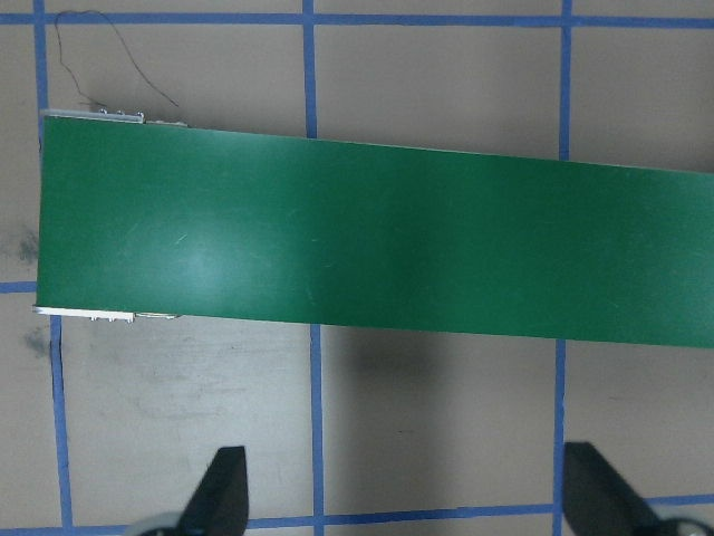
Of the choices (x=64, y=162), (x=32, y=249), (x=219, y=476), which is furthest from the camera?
(x=32, y=249)

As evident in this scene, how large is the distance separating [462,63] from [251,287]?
0.945ft

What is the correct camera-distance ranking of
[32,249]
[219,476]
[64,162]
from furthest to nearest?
[32,249] → [64,162] → [219,476]

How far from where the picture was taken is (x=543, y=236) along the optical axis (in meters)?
0.435

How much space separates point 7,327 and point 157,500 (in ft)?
0.710

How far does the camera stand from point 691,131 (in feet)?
1.664

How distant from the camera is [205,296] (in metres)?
0.418

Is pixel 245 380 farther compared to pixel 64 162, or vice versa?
pixel 245 380

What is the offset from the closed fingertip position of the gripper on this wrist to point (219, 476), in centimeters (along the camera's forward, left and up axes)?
(-3.3, 4.7, 0.7)

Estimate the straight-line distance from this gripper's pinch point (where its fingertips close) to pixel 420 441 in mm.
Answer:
371

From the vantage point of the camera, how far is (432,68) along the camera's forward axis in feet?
1.599

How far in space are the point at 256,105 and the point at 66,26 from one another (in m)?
0.183

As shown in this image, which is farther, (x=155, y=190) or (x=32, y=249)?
(x=32, y=249)

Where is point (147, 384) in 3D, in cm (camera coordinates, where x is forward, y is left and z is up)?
(49.0, 20.3, -11.2)

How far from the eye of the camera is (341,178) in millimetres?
422

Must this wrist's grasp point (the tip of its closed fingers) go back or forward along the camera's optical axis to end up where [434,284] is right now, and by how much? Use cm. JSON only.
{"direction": "forward", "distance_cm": 26.9}

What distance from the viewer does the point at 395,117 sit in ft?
1.602

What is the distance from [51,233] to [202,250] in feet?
0.388

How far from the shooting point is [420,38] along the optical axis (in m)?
0.485

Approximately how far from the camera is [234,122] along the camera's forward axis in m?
0.479

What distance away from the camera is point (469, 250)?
43.1 cm

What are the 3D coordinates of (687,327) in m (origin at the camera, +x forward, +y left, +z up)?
(0.447, -0.283, -0.053)

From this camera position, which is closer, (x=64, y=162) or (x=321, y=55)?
(x=64, y=162)

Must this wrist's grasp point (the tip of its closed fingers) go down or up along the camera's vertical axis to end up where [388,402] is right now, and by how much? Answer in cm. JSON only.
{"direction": "down", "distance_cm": 7.4}

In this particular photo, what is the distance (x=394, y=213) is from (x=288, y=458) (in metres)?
0.262

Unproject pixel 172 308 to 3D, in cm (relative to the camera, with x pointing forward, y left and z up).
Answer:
(41.6, 15.3, -3.4)

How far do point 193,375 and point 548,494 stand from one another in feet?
1.224
